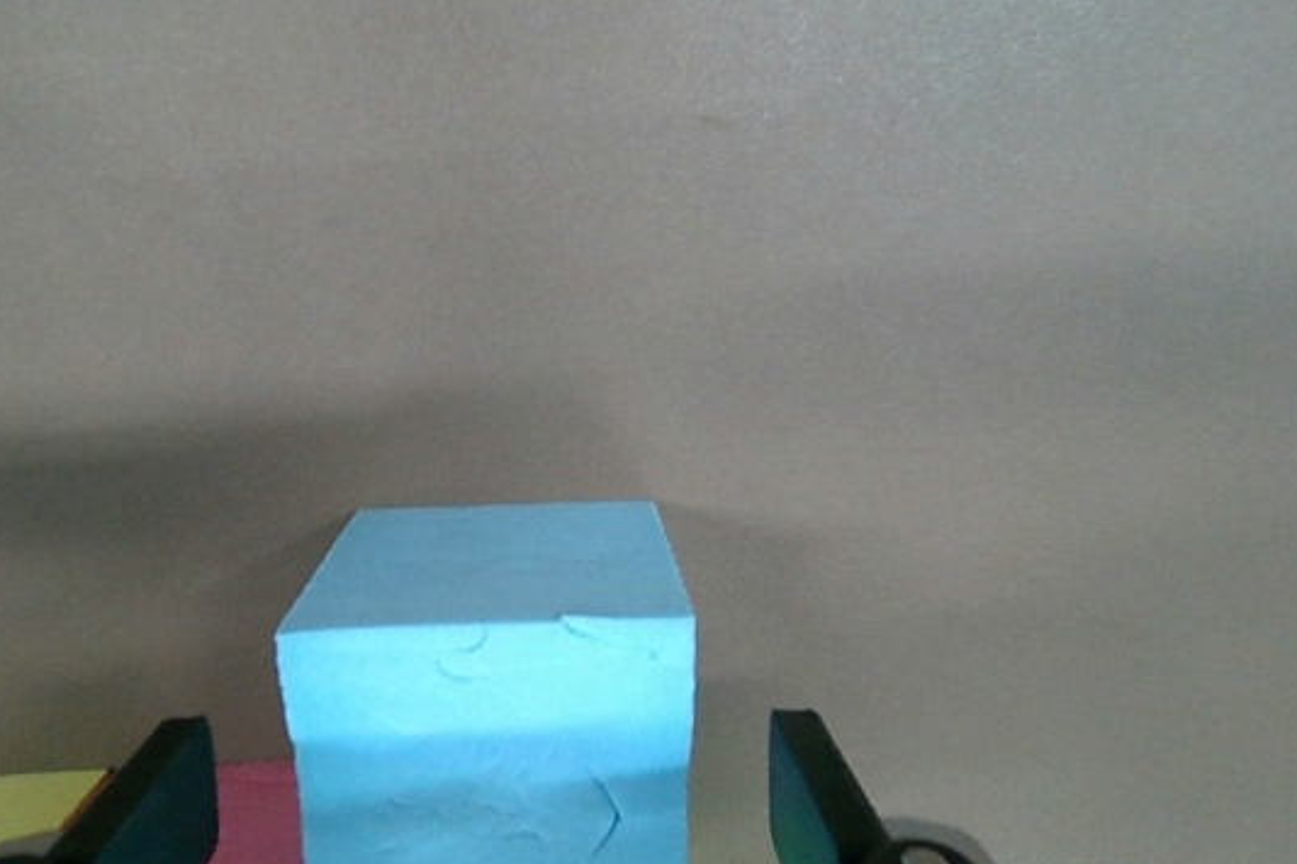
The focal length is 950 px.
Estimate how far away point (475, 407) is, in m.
0.18
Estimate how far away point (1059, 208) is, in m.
0.18
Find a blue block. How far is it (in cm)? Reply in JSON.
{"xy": [487, 663], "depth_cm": 12.9}
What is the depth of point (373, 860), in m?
0.14
